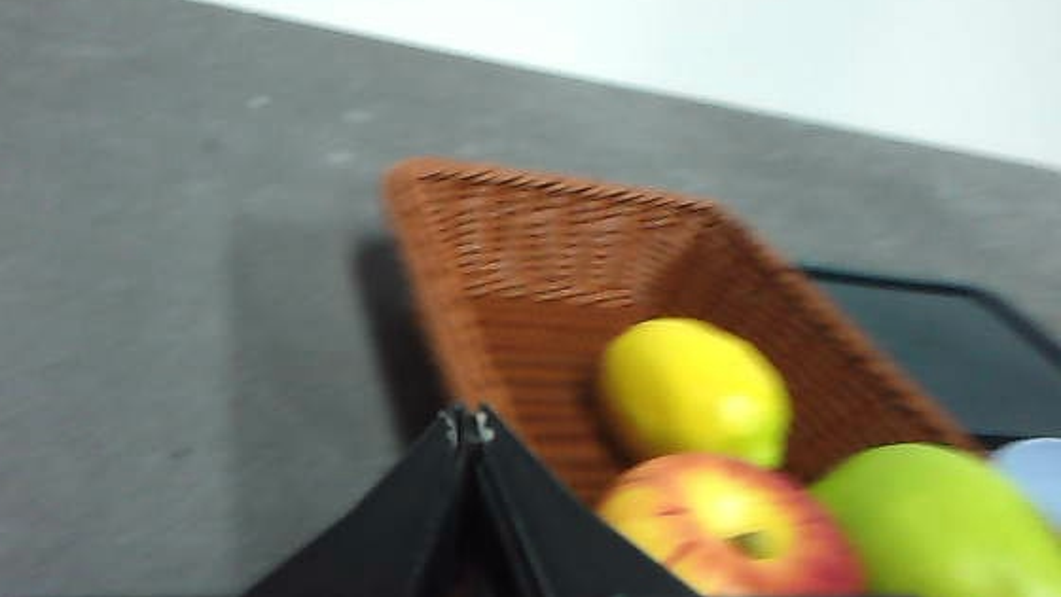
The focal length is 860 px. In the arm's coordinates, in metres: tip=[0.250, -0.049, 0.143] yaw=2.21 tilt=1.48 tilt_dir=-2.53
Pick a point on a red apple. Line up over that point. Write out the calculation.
Red apple: at (730, 527)
Going straight down, the gripper lands: below the picture
Offset right in the picture ≈ 0.084 m
Offset up in the picture ≈ 0.061 m
Picture right, in the arm's axes = (cos(yaw), sin(yaw)) = (cos(2.21), sin(2.21)) = (-0.597, 0.803)
Picture up, in the arm's axes = (-sin(yaw), cos(yaw)) = (-0.803, -0.597)
Move = offset right · picture right + offset up · picture up = 0.084 · (-0.597, 0.803) + 0.061 · (-0.803, -0.597) = (-0.099, 0.031) m
Goal = tip + move = (0.250, -0.049) + (-0.099, 0.031) = (0.151, -0.018) m
Distance to move = √((-0.099)² + 0.031²) = 0.104 m
Lined up already (within 0.02 m)? 0.104 ≥ 0.02, so no
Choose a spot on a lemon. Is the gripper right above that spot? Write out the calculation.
Lemon: at (694, 391)
Going straight down, the gripper lands: below the picture
Offset right in the picture ≈ 0.101 m
Offset up in the picture ≈ 0.148 m
Picture right, in the arm's axes = (cos(yaw), sin(yaw)) = (cos(2.21), sin(2.21)) = (-0.597, 0.803)
Picture up, in the arm's axes = (-sin(yaw), cos(yaw)) = (-0.803, -0.597)
Move = offset right · picture right + offset up · picture up = 0.101 · (-0.597, 0.803) + 0.148 · (-0.803, -0.597) = (-0.179, -0.007) m
Goal = tip + move = (0.250, -0.049) + (-0.179, -0.007) = (0.071, -0.056) m
Distance to move = √((-0.179)² + (-0.007)²) = 0.179 m
Lined up (within 0.02 m)? 0.179 ≥ 0.02, so no
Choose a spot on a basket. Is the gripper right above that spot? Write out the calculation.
Basket: at (554, 260)
Going straight down, the gripper lands: below the picture
Offset right in the picture ≈ 0.069 m
Offset up in the picture ≈ 0.280 m
Picture right, in the arm's axes = (cos(yaw), sin(yaw)) = (cos(2.21), sin(2.21)) = (-0.597, 0.803)
Picture up, in the arm's axes = (-sin(yaw), cos(yaw)) = (-0.803, -0.597)
Move = offset right · picture right + offset up · picture up = 0.069 · (-0.597, 0.803) + 0.280 · (-0.803, -0.597) = (-0.266, -0.112) m
Goal = tip + move = (0.250, -0.049) + (-0.266, -0.112) = (-0.016, -0.161) m
Distance to move = √((-0.266)² + (-0.112)²) = 0.289 m
Lined up (within 0.02 m)? 0.289 ≥ 0.02, so no
